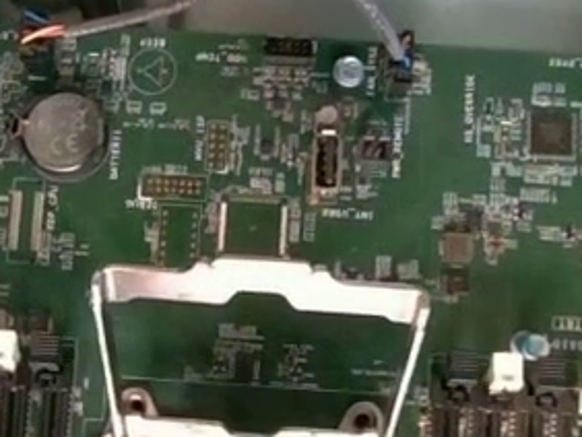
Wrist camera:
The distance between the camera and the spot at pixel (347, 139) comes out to 21 cm.
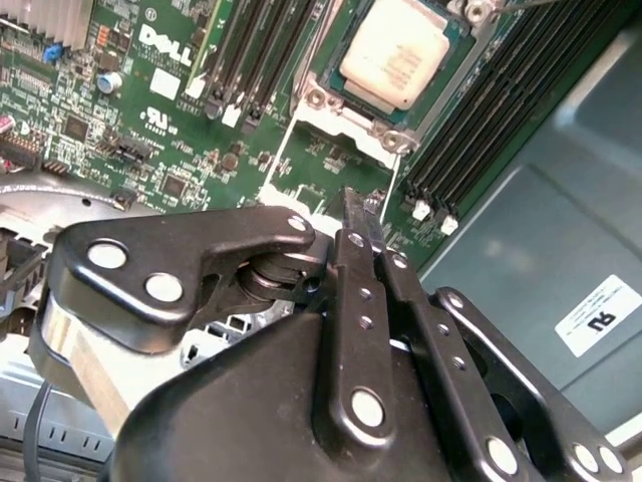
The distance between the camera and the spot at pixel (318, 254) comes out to 11 cm.
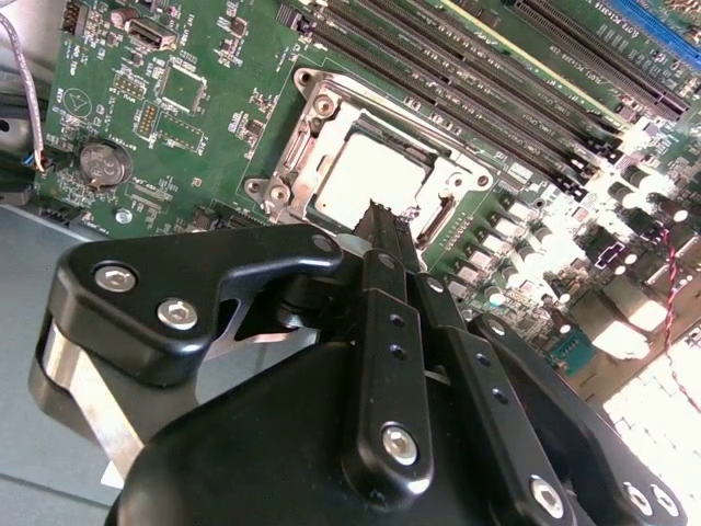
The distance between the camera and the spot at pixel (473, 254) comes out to 22 cm.
